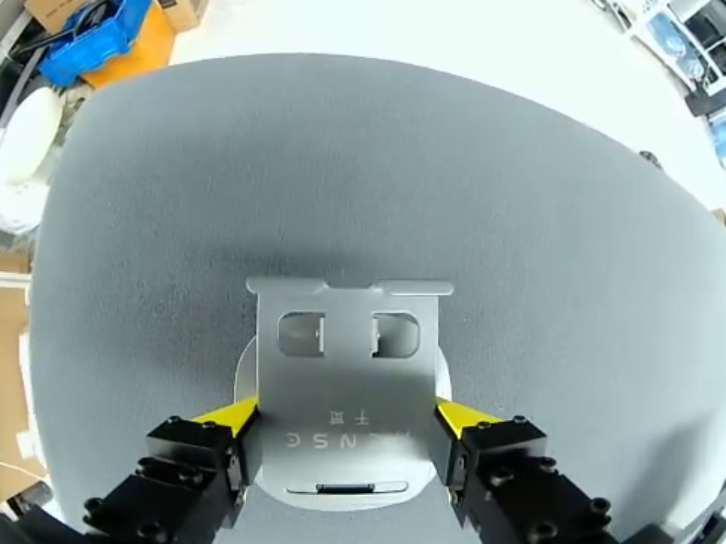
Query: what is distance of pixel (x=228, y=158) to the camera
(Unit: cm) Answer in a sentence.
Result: In this image, the depth of pixel (x=228, y=158) is roughly 14.6 cm.
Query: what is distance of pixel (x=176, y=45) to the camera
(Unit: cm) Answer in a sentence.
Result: In this image, the depth of pixel (x=176, y=45) is roughly 86.0 cm.
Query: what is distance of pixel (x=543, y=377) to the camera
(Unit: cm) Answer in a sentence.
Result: In this image, the depth of pixel (x=543, y=377) is roughly 15.3 cm.
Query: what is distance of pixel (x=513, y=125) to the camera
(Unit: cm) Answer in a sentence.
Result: In this image, the depth of pixel (x=513, y=125) is roughly 16.4 cm.
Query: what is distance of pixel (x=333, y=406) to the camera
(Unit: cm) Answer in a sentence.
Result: In this image, the depth of pixel (x=333, y=406) is roughly 9.7 cm.
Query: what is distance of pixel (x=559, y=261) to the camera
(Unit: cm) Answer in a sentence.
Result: In this image, the depth of pixel (x=559, y=261) is roughly 15.9 cm.
